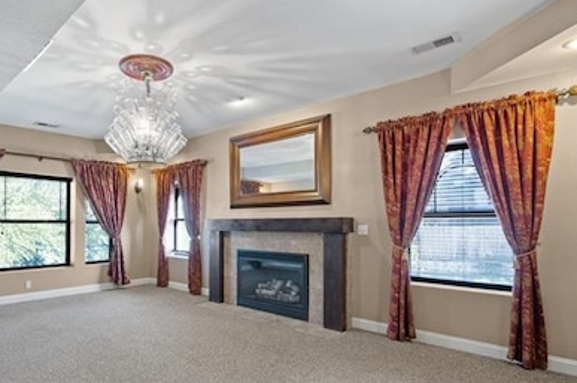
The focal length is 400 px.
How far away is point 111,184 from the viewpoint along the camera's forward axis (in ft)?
21.4

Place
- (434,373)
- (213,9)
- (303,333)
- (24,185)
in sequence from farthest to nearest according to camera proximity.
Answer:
(24,185) > (303,333) > (434,373) > (213,9)

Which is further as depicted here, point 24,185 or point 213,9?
point 24,185

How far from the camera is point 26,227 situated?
554 cm

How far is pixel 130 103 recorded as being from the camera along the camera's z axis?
13.3 feet

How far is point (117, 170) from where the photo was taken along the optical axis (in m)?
6.64

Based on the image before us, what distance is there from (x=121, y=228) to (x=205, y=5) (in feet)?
16.4

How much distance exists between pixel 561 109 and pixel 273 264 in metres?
3.37

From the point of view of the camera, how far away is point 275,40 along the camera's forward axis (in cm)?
341

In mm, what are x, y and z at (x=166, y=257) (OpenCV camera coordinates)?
(-2263, 1207, 6906)

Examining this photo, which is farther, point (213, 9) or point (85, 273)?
point (85, 273)

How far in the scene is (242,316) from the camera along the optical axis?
5021mm

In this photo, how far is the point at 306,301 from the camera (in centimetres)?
499

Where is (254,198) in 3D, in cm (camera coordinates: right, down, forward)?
(-54, 12, 574)

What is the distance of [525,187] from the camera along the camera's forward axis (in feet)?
12.4

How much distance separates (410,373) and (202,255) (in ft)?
12.9

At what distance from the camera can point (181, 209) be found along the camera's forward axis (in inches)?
277

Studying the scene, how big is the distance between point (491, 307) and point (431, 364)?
2.73 feet

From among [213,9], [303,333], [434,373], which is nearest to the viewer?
[213,9]

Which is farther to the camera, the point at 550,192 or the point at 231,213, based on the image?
the point at 231,213

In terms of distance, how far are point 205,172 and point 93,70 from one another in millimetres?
2998

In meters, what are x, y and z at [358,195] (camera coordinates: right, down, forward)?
(0.76, 0.07, 4.87)

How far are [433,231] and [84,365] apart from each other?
12.0ft
